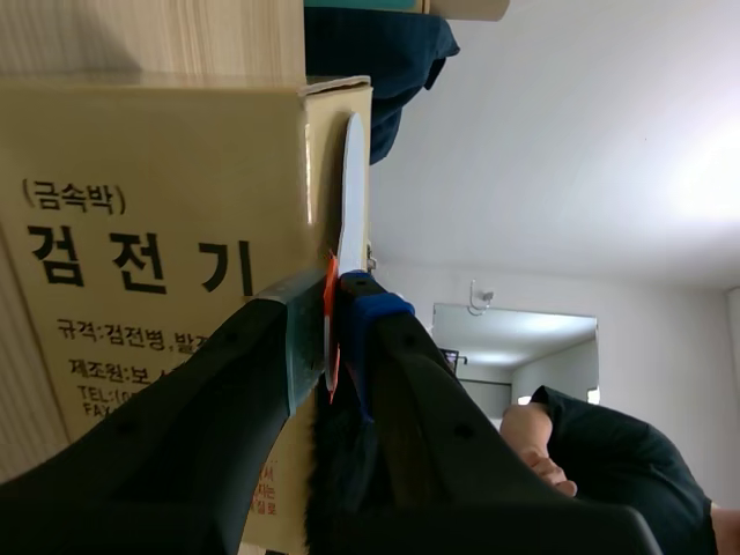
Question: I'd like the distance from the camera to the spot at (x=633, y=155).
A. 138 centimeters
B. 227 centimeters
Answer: A

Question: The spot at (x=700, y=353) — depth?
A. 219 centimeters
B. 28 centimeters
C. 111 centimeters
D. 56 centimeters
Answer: A

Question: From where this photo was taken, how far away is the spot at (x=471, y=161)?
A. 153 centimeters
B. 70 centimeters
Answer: A

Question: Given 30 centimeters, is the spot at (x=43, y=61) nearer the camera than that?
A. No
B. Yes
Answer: B

